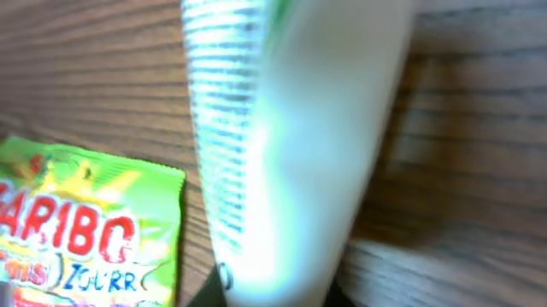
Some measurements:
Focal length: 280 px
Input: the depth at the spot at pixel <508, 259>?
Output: 8.1 centimeters.
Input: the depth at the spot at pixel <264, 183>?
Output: 6.2 centimeters.
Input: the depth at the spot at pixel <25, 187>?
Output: 15.2 centimeters.
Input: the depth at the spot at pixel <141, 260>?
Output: 13.0 centimeters.
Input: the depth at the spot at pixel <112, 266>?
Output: 13.1 centimeters.
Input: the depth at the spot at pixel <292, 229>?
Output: 6.4 centimeters.
